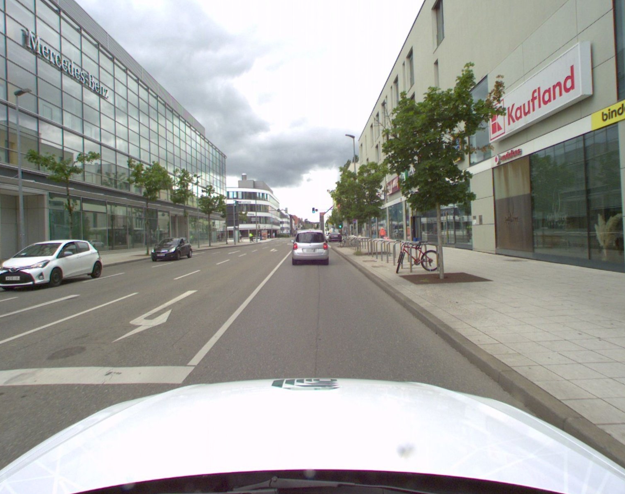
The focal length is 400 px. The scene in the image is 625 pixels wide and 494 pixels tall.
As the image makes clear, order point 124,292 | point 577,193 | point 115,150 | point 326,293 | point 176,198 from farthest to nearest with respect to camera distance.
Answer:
point 176,198, point 115,150, point 577,193, point 124,292, point 326,293

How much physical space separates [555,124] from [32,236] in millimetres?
27903

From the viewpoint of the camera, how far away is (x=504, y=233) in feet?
56.5

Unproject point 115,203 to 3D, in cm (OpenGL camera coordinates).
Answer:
(-1673, 365, -3326)

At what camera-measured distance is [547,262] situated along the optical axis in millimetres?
14013

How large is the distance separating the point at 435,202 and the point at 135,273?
12598mm

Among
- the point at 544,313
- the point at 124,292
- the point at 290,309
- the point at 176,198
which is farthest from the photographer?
the point at 176,198

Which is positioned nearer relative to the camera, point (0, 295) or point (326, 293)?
point (326, 293)

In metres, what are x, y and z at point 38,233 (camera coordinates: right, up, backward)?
(-17.02, 0.83, -24.24)

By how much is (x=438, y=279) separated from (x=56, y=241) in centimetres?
1282

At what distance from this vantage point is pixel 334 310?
775 centimetres

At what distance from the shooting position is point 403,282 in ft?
35.0

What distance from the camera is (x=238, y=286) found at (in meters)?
11.2

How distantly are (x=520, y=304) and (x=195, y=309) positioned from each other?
6.13 meters

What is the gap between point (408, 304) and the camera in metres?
7.88

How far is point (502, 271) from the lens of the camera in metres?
12.2

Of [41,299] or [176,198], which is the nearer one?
[41,299]

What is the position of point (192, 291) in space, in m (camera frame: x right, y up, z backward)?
(-3.16, -1.15, -10.44)

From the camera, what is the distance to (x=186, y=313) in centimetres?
762

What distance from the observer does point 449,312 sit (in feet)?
22.5

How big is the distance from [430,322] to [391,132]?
5929 millimetres

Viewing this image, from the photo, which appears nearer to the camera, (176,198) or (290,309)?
(290,309)

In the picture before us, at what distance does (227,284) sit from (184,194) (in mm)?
30122
